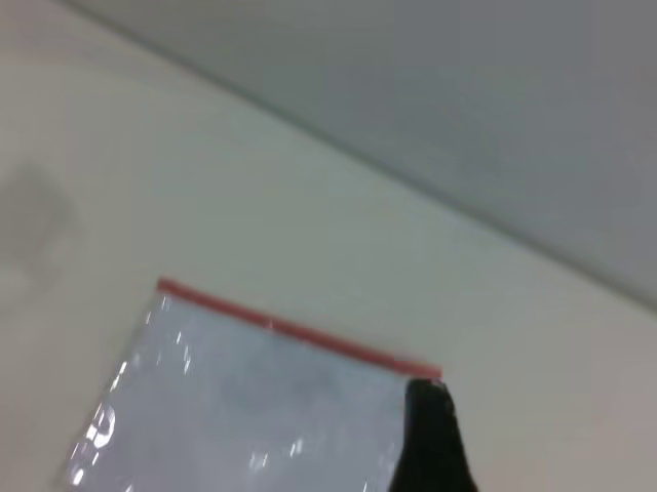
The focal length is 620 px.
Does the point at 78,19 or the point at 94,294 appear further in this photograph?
the point at 78,19

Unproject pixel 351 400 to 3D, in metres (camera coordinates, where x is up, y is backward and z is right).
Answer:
(-0.152, -0.636, 0.029)

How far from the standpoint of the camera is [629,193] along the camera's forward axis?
0.591m

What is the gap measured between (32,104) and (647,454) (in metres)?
0.811

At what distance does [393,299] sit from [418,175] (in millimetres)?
155

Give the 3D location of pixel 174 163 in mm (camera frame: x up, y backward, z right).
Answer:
(108, -771, -183)

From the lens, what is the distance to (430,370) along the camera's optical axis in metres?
0.650

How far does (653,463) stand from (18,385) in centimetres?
63.6

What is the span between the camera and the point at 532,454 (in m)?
0.609

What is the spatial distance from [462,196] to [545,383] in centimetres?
22.7

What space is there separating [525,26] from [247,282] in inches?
15.10

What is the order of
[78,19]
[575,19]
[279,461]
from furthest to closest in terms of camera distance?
[78,19] > [279,461] > [575,19]

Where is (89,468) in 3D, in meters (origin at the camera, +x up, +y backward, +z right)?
(-0.212, -0.611, -0.226)

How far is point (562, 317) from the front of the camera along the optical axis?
2.222 feet

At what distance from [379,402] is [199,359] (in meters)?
0.193

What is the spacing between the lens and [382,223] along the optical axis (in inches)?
29.07

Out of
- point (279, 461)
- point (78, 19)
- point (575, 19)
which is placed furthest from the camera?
point (78, 19)

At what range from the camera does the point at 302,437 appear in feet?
2.033

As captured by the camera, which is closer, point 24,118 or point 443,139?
point 443,139

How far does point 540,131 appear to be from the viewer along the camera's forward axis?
0.581m

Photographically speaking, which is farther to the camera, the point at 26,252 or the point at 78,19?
the point at 78,19

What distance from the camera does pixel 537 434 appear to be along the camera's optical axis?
24.32 inches

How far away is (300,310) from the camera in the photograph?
26.96 inches
